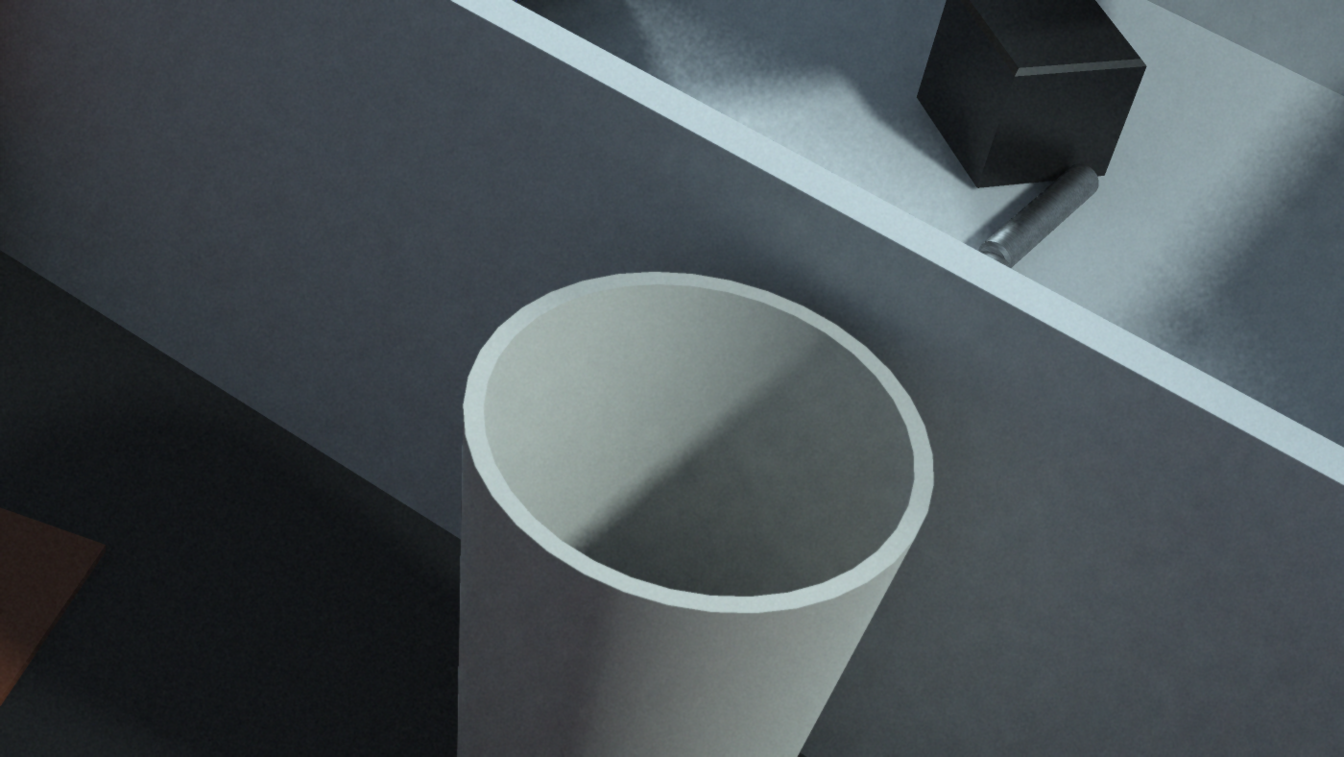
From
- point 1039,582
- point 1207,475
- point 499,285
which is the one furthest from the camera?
point 499,285

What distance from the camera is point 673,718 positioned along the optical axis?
34.4cm

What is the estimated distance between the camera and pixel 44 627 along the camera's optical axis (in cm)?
43.0

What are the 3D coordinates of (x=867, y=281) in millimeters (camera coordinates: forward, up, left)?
(373, 15, -31)

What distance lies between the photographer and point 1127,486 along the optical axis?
36.5 centimetres

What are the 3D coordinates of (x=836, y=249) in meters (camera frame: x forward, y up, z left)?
(0.373, 0.021, -0.026)

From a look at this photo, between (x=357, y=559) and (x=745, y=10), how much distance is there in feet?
0.729

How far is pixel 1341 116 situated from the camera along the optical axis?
24.80 inches

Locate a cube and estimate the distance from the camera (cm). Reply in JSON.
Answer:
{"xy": [1029, 87], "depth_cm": 55.7}

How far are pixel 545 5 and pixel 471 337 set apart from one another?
191 mm

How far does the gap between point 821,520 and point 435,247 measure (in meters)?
0.093

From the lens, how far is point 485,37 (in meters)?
0.391

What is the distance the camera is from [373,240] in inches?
17.09

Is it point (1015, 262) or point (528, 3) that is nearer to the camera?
point (1015, 262)

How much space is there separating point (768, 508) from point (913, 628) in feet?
0.122

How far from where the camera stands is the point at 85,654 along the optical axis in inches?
16.90

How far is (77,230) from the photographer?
0.484 meters

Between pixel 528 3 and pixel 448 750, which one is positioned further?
pixel 528 3
